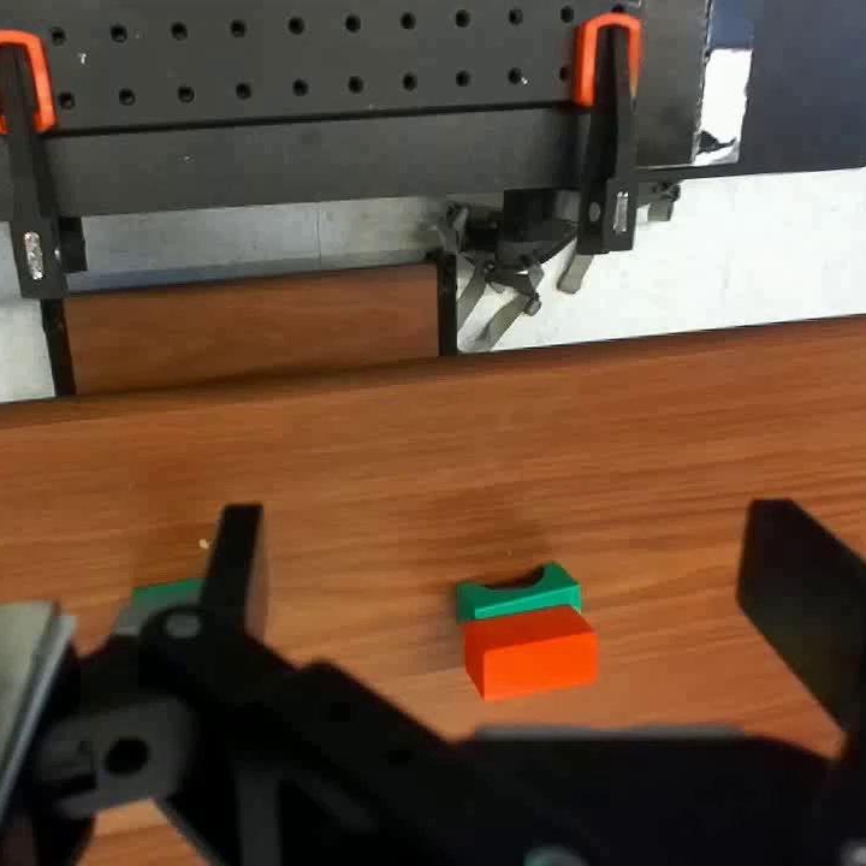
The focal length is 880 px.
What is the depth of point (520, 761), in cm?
9.0
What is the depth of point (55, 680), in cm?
10.2
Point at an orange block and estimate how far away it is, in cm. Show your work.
Pixel: (533, 651)
Edge pixels: (466, 663), (595, 641)
Apparent size = sqrt((595 - 466)**2 + (663 - 641)**2) = 131 px
Actual size ~ 6.7 cm
Distance = focal length * actual size / apparent size = 880 * 6.7 / 131 = 45.0 cm
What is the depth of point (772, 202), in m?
1.251
